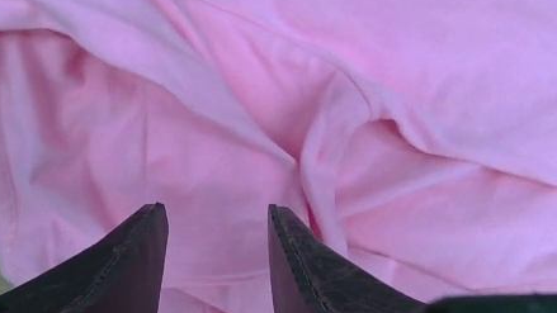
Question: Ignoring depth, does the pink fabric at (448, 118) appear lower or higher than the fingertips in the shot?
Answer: higher

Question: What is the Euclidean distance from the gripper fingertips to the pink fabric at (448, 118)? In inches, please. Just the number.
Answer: 4.7

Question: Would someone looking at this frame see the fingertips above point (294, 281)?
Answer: yes

